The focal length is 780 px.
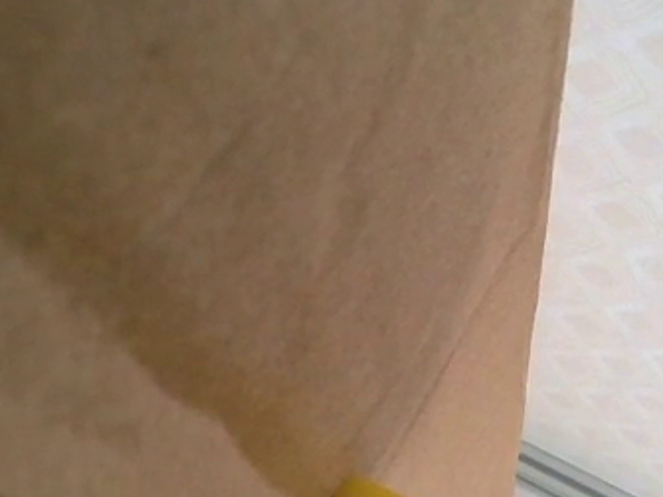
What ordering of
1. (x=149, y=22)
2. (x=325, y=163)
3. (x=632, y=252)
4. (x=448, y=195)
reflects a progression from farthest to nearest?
1. (x=632, y=252)
2. (x=448, y=195)
3. (x=325, y=163)
4. (x=149, y=22)

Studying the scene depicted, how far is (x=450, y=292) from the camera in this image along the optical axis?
109 mm

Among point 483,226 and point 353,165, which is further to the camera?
point 483,226

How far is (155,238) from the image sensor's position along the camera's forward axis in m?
0.06

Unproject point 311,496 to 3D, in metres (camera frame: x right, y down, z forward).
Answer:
(-0.002, 0.029, 0.089)

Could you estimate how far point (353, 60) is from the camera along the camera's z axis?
0.244 feet

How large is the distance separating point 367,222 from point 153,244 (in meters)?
0.03

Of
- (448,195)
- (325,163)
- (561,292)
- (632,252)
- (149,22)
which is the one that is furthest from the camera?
(561,292)

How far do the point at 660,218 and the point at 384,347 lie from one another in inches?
16.76

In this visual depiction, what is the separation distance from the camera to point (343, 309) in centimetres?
8.6

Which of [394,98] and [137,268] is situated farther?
[394,98]

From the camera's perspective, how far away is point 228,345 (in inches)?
2.80

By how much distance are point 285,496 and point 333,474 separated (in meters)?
0.01

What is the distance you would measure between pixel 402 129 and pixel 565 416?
2.232 feet

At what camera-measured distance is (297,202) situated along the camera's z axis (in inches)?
2.90

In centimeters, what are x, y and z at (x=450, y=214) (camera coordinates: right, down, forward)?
(1.5, -0.4, 10.2)

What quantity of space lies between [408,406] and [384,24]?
0.05 metres

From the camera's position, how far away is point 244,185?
0.221 ft

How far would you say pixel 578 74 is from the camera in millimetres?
436

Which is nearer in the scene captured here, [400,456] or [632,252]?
[400,456]

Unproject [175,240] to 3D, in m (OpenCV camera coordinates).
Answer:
(-0.013, -0.001, 0.063)

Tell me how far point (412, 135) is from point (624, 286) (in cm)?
49.1

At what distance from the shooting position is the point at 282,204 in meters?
0.07
